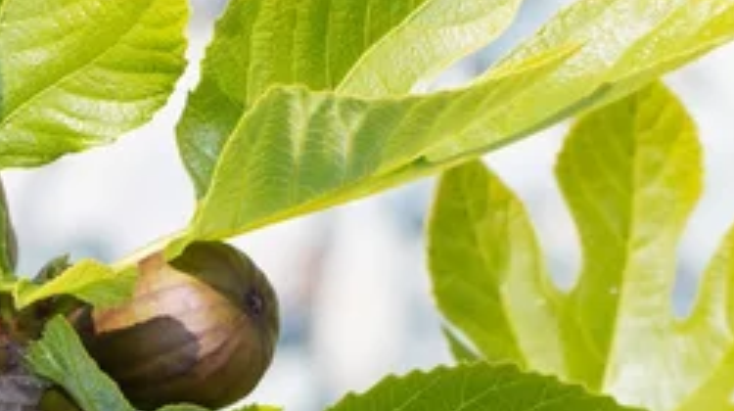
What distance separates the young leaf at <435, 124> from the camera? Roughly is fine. Its depth is about 23 inches.
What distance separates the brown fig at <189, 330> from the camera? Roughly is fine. Its depth is about 25 inches.
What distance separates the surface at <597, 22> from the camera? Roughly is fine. Its depth is about 24 inches.
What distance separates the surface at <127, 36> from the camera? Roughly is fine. Its depth is about 25 inches.
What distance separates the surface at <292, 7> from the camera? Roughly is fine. Its depth is about 25 inches.
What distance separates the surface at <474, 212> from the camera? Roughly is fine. Its depth is about 31 inches.
